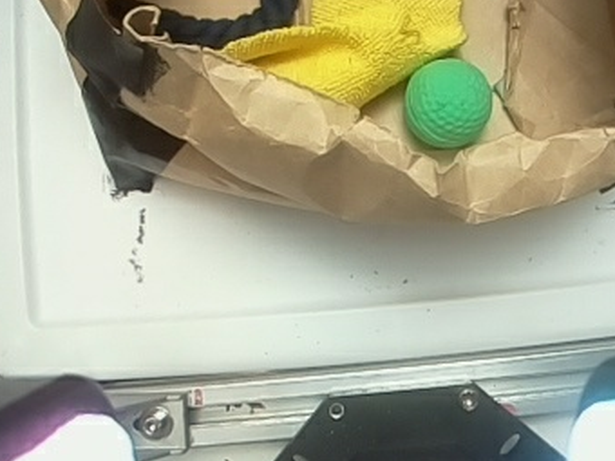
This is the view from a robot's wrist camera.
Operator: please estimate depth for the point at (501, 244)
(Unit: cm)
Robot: 27.7 centimeters.
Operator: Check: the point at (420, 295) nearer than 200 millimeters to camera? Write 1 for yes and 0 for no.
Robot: 0
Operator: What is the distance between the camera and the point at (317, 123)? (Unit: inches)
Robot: 7.4 inches.
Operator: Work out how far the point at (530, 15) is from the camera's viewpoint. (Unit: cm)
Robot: 28.4 centimeters.
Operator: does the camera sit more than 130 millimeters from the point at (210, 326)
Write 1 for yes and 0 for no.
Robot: 1
